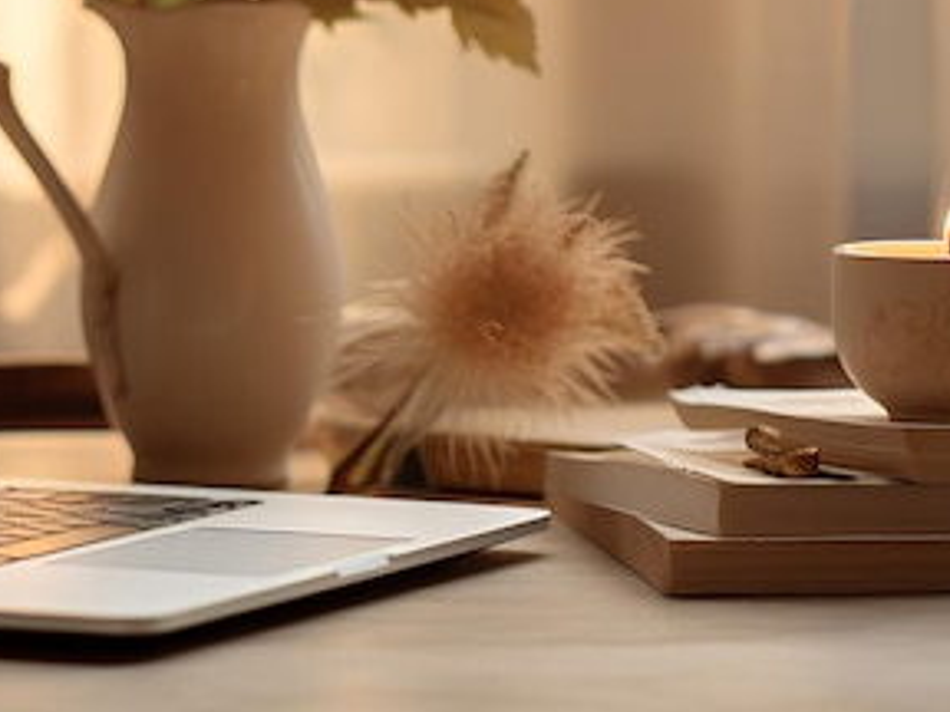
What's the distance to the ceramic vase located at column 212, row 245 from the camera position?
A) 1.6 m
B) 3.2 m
A
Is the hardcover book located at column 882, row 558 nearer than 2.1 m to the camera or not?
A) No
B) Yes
B
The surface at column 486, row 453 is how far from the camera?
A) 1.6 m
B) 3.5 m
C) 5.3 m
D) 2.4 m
A
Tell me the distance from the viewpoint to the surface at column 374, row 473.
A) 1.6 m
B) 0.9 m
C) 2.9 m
A
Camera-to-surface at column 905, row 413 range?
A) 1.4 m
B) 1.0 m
A
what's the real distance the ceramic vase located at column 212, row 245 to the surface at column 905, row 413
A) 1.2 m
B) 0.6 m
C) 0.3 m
C
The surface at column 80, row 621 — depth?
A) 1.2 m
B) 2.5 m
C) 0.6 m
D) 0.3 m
A
